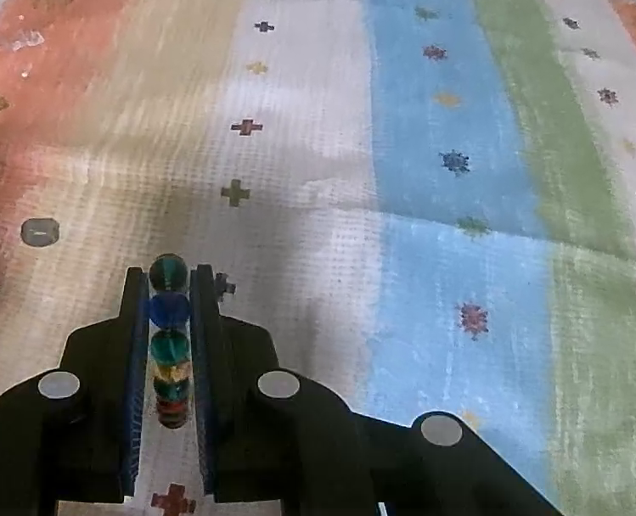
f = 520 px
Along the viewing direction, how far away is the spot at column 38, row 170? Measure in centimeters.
~28.0 cm
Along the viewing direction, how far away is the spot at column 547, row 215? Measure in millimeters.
~330 mm
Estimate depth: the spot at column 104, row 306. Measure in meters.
~0.251 m
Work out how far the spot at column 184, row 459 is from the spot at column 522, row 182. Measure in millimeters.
~269 mm
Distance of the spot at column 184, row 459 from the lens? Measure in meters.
~0.224 m
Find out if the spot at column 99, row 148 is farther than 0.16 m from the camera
Yes
